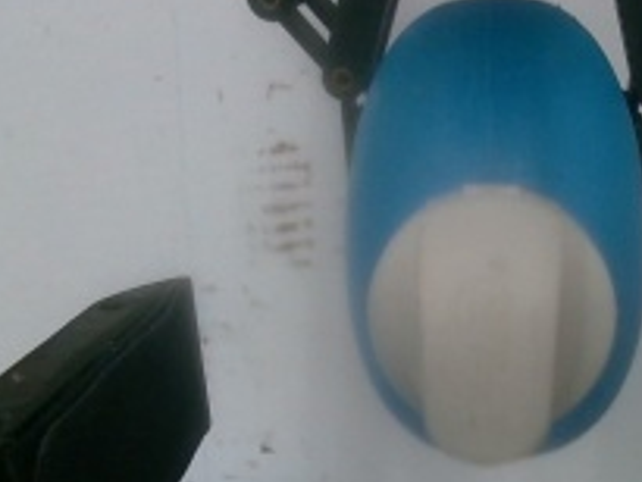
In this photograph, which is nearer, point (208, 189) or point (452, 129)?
point (452, 129)

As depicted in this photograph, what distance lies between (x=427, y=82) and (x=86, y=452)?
0.244 feet

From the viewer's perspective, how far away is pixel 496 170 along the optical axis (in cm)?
9.6

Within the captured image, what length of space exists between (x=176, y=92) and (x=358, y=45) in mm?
283

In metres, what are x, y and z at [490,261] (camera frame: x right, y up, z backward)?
(0.022, -0.003, -0.086)

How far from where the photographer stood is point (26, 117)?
1.469 feet

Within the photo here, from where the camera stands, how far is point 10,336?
1.525 ft

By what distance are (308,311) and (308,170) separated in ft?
0.266

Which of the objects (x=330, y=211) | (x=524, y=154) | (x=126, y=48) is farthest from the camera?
(x=126, y=48)

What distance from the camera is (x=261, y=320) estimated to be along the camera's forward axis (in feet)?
1.351

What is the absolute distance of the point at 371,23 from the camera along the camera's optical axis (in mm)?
148

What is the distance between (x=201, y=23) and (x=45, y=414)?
36.9cm

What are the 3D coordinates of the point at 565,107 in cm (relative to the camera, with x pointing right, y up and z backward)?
(3.8, 2.1, -10.4)

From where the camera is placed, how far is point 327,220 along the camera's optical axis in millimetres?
394

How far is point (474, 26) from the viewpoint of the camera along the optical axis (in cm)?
11.7

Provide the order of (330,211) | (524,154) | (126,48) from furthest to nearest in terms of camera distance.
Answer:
(126,48) → (330,211) → (524,154)

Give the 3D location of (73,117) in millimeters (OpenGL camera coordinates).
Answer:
(-143, 72, -438)

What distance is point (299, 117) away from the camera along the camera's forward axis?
0.395 m

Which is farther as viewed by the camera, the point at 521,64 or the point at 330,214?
the point at 330,214

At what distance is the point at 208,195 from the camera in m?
0.416

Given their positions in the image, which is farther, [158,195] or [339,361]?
[158,195]

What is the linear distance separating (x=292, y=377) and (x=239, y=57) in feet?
0.610

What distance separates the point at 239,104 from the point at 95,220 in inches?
4.55
